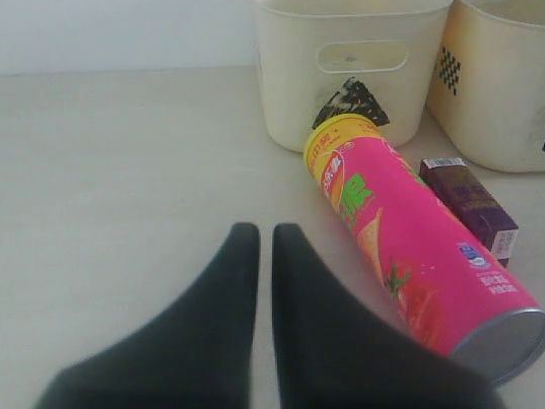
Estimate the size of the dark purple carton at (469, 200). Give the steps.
Physical size: about 8.4 cm
Edge pixels: (432, 158), (512, 248)
Size in the image = sqrt((512 - 432)^2 + (248 - 158)^2) = 120 px
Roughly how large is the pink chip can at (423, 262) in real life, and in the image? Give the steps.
Physical size: about 22.5 cm
Edge pixels: (309, 138), (522, 369)
Size in the image = sqrt((522 - 309)^2 + (369 - 138)^2) = 314 px
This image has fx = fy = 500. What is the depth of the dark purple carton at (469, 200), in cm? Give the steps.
Distance from the camera = focal length * physical size / size in the image = 500 * 8.4 / 120 = 35.0 cm
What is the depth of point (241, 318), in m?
0.074
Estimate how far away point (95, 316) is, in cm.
33.4
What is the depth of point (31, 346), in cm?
31.6
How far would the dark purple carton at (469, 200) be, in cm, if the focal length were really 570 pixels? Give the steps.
Distance from the camera = focal length * physical size / size in the image = 570 * 8.4 / 120 = 39.9 cm
